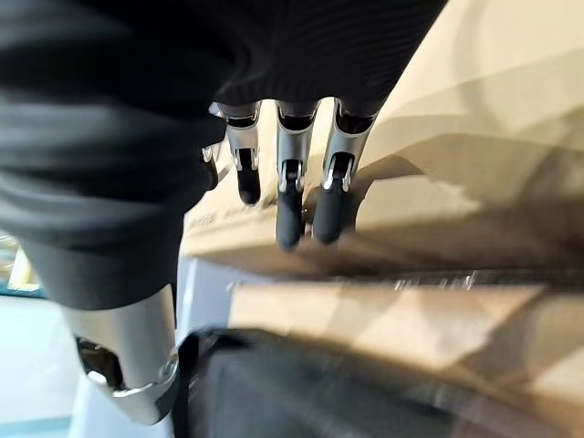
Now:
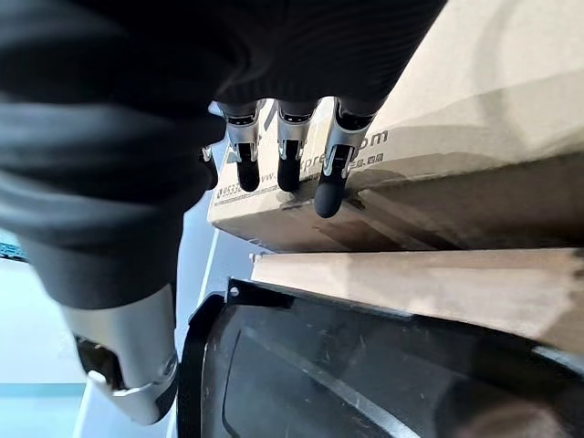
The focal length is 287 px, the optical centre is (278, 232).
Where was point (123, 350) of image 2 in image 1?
on the gripper
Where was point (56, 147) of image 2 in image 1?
on the gripper
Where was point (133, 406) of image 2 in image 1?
on the gripper
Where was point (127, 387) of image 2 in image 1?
on the gripper
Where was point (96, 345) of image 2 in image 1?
on the gripper
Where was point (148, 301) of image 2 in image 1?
on the gripper
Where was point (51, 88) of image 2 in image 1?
on the gripper
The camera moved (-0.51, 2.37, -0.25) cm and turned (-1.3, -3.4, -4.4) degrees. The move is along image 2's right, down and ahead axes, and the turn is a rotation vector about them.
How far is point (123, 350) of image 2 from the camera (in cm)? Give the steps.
In image 1: it moves with the camera, so can't triangulate
Depth by eye ≈ 6.8 cm
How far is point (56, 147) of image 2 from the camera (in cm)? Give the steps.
In image 1: it moves with the camera, so can't triangulate
Depth by eye ≈ 4.2 cm
